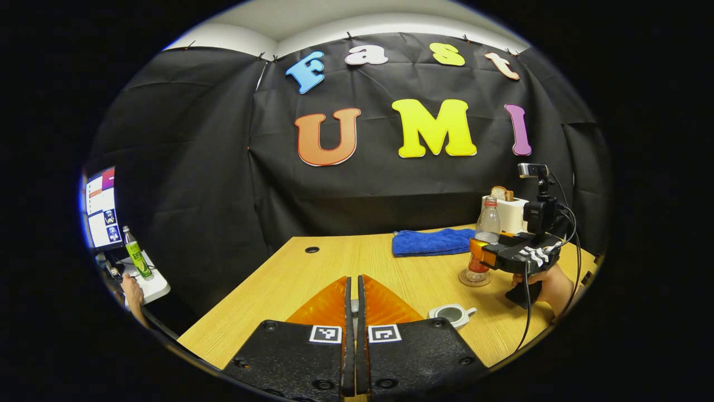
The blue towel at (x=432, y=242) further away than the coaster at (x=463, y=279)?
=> yep
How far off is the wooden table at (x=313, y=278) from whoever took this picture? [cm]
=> 40.6 cm
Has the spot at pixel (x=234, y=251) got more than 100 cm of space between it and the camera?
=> nope
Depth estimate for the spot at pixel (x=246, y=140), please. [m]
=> 0.705 m
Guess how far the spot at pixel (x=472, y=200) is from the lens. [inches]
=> 24.5 in
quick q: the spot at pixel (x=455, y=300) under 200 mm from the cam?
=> nope
